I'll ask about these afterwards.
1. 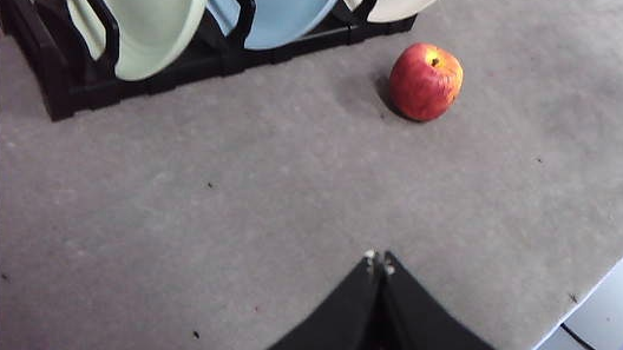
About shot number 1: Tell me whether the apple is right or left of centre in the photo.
right
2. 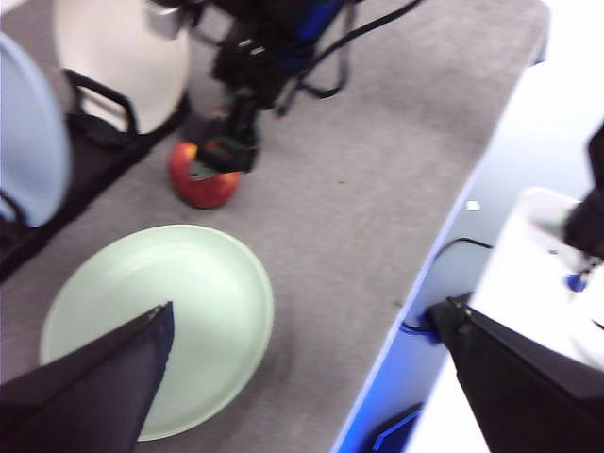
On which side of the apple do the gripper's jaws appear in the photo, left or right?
right
